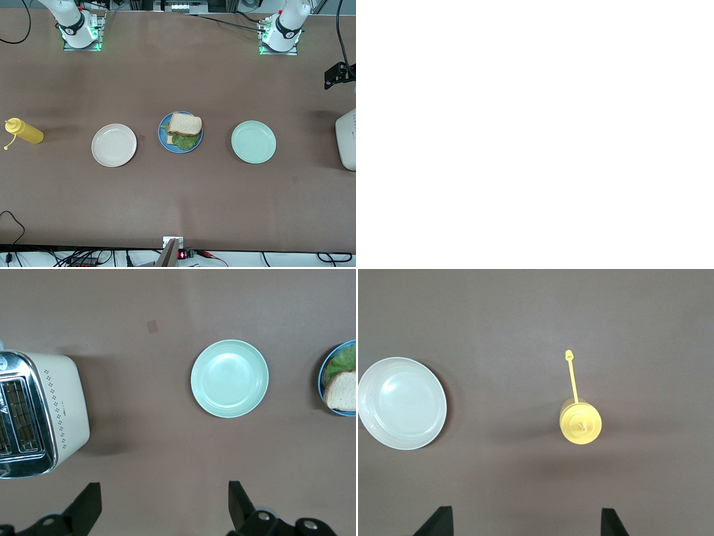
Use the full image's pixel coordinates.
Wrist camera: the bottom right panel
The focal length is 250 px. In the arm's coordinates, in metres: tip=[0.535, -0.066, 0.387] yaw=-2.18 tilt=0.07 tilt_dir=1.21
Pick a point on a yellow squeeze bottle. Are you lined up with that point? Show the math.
Yellow squeeze bottle: at (581, 422)
Spot straight below the gripper: (550, 426)
Gap right in the image ~ 0.051 m
Gap up in the image ~ 0.031 m
Image right, in the arm's axes = (cos(yaw), sin(yaw)) = (cos(-2.18), sin(-2.18)) = (-0.572, -0.820)
Image up, in the arm's axes = (-sin(yaw), cos(yaw)) = (0.820, -0.572)
Move = gap right * image right + gap up * image up = 0.051 * (-0.572, -0.820) + 0.031 * (0.820, -0.572) = (-0.004, -0.060) m
Goal = tip + move = (0.535, -0.066) + (-0.004, -0.060) = (0.531, -0.126) m
Distance to move = sqrt((-0.004)**2 + (-0.060)**2) = 0.060 m
Lined up (within 0.02 m)? 0.060 >= 0.02, so no
